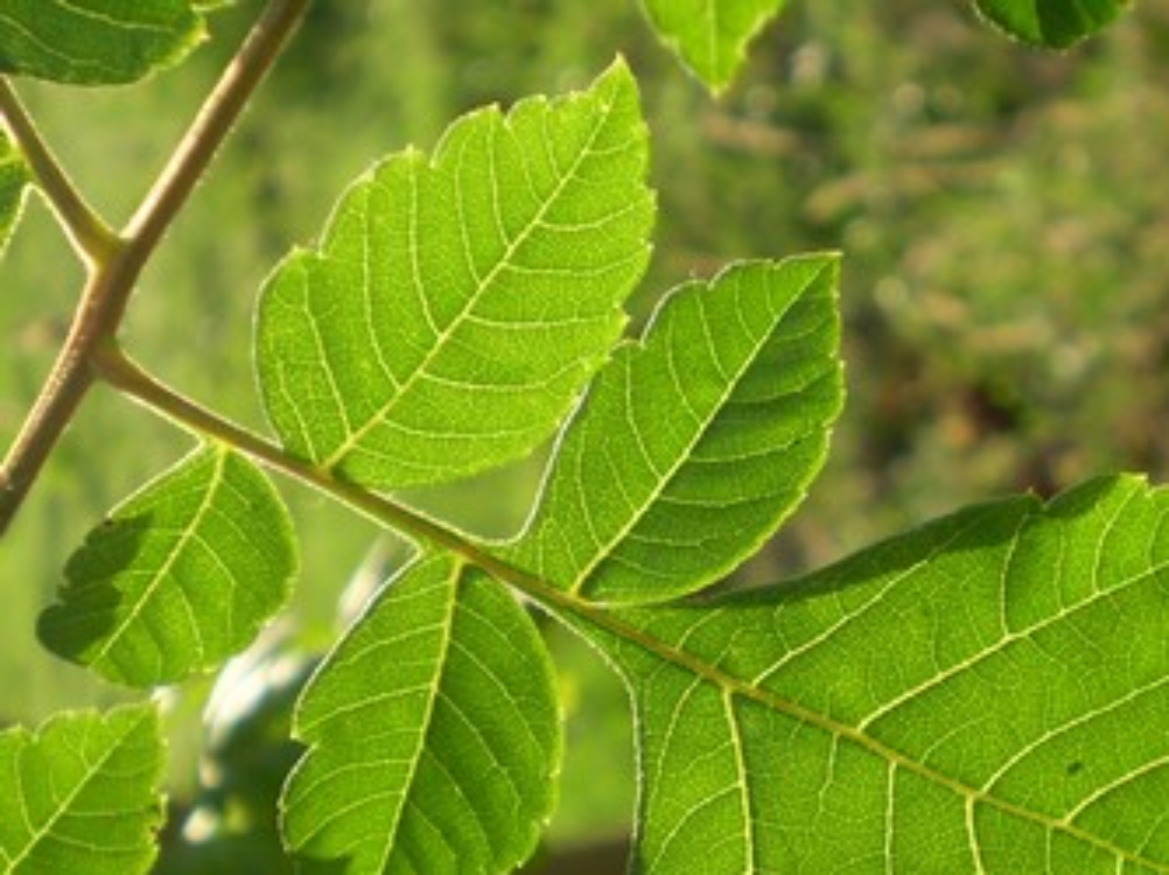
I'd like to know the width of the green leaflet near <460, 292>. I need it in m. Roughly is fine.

0.02 meters.

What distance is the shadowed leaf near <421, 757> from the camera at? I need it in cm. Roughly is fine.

23 centimeters.

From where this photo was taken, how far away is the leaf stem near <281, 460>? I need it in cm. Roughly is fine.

24 centimeters.

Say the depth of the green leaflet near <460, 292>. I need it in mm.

232 millimeters.

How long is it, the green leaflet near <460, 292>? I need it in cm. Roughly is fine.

3 centimeters.

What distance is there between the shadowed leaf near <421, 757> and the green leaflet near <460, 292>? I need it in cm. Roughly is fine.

3 centimeters.

